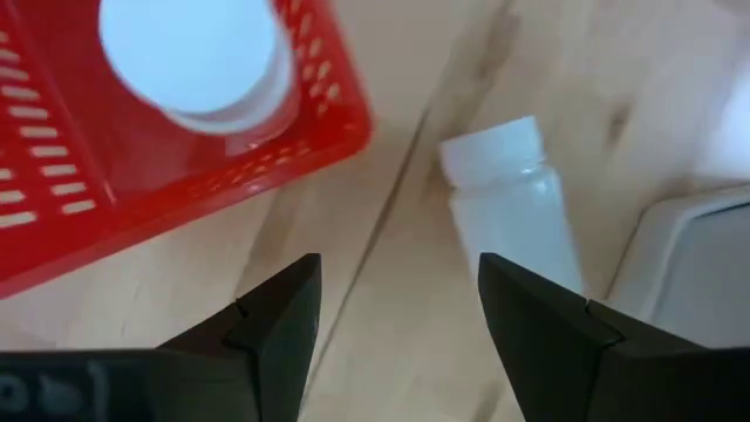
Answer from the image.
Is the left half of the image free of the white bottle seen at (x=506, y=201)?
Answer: Yes
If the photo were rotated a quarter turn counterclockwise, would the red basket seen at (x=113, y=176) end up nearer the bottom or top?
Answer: Bottom
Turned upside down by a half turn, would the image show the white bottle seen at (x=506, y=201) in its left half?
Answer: Yes
